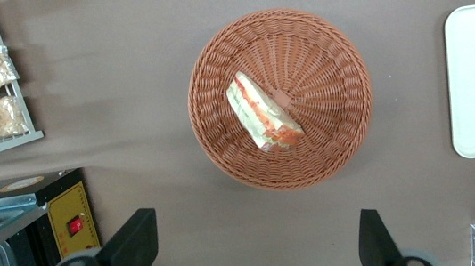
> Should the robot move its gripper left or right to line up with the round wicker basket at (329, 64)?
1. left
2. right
2
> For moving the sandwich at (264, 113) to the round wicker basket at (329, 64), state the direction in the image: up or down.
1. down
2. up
2
